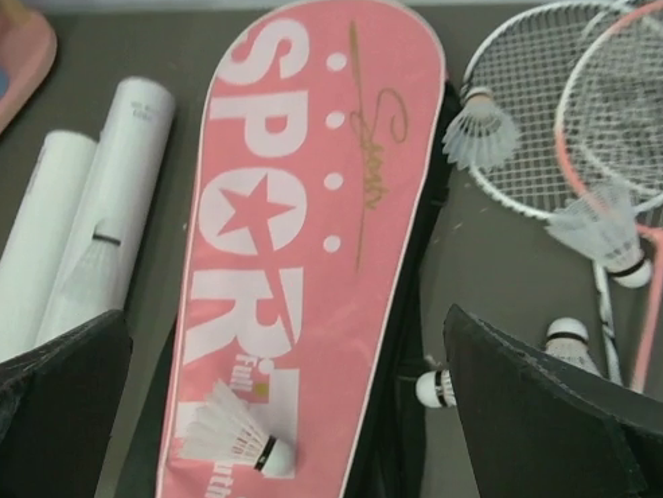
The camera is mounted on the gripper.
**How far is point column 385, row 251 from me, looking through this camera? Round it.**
44 cm

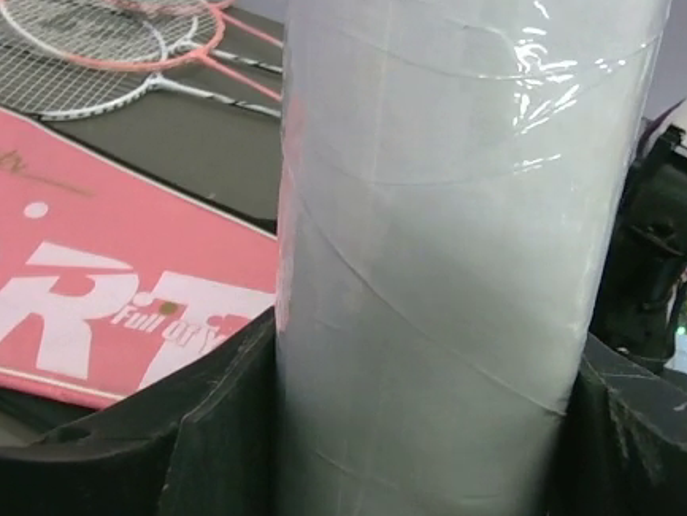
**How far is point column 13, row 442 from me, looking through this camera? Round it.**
38 cm

